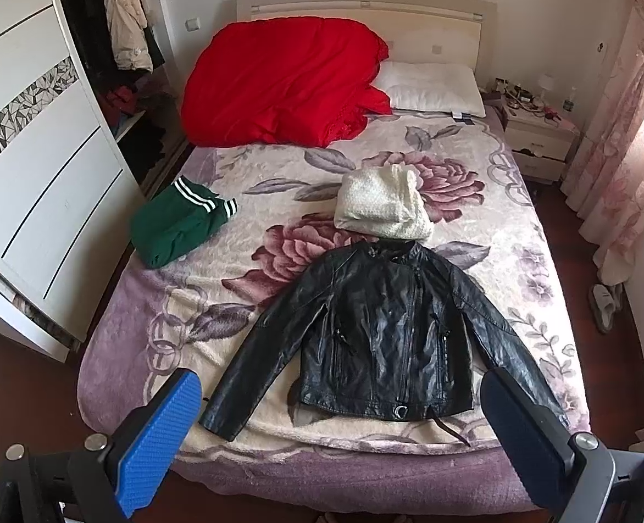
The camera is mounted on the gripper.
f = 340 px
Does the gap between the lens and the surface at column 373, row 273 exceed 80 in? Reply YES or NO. NO
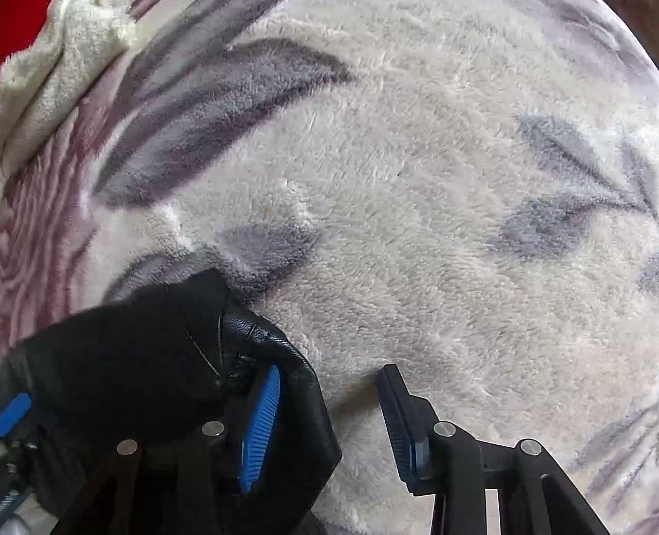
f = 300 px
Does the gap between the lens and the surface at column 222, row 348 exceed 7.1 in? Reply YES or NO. NO
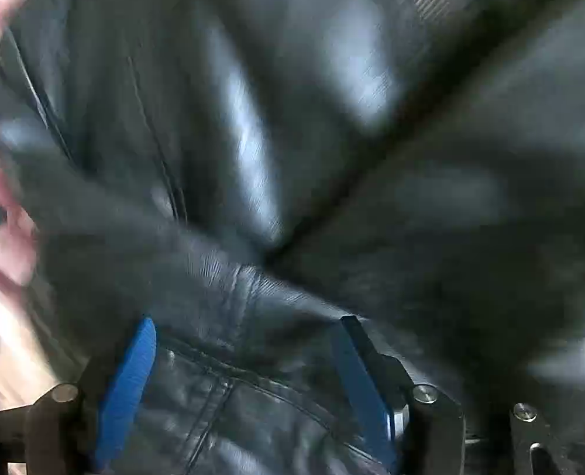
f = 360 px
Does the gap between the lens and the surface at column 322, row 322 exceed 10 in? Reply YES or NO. NO
